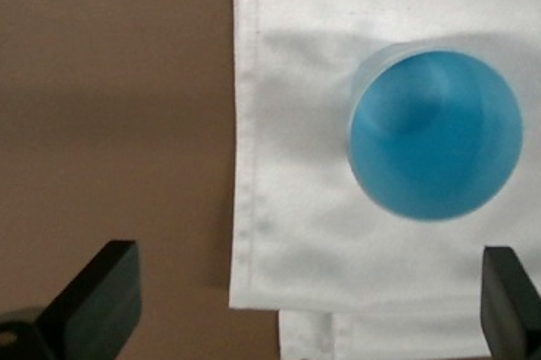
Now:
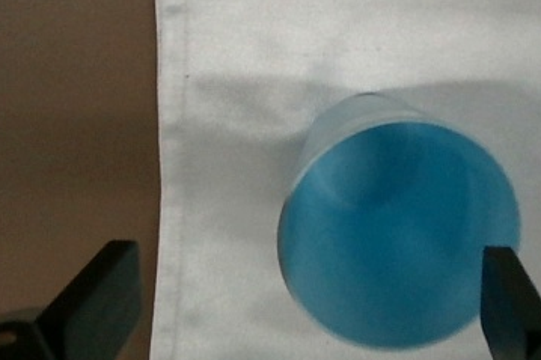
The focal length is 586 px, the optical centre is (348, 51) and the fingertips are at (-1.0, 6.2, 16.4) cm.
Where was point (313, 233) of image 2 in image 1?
[364, 148]
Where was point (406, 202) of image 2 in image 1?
[432, 130]
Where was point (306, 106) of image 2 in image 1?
[352, 54]
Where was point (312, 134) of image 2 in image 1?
[357, 77]
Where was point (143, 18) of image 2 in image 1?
out of view
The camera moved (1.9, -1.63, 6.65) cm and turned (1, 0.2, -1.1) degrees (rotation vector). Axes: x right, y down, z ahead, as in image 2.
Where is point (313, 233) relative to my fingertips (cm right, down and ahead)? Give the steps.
Same point in image 1: (364, 148)
Lens distortion: small
Without the rotation = (364, 148) rotated by (-1, -0.2, 1.1) degrees = (360, 159)
Shift in y = 159 - 233 = -74 px
Pixels from centre = 159 - 51 = 108 px
Depth = (focal length * move down - pixels from centre * move ahead) / shift = (586 * (-1.63) - 108 * 6.65) / (-74) = (-955.18 - 718.2) / (-74) = -1673.38 / (-74) = 22.6 cm
Right of the camera = (x - centre x) * depth / focal length = (313 - 348) * 22.6 / 586 = -1.3 cm
Down from the camera = (y - centre y) * depth / focal length = (233 - 51) * 22.6 / 586 = 7.0 cm
From the fingertips = (right, down, depth) - fingertips = (-1.3, 7.0, 22.6) - (-1.0, 6.2, 16.4) = (-0.3, 0.8, 6.2) cm
Would the fingertips close on that exact spot? no
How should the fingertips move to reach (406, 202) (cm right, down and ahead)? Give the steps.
Same point in image 1: (432, 130)
Lens distortion: small
Without the rotation = (432, 130) rotated by (-1, -0.2, 1.1) degrees = (428, 142)
Shift in y = 142 - 202 = -60 px
Pixels from centre = 142 - 51 = 91 px
Depth = (focal length * move down - pixels from centre * move ahead) / shift = (586 * (-1.63) - 91 * 6.65) / (-60) = (-955.18 - 605.15) / (-60) = -1560.33 / (-60) = 26.0 cm
Right of the camera = (x - centre x) * depth / focal length = (406 - 348) * 26.0 / 586 = 2.6 cm
Down from the camera = (y - centre y) * depth / focal length = (202 - 51) * 26.0 / 586 = 6.7 cm
From the fingertips = (right, down, depth) - fingertips = (2.6, 6.7, 26.0) - (-1.0, 6.2, 16.4) = (3.6, 0.5, 9.6) cm
Would the fingertips close on that exact spot? no
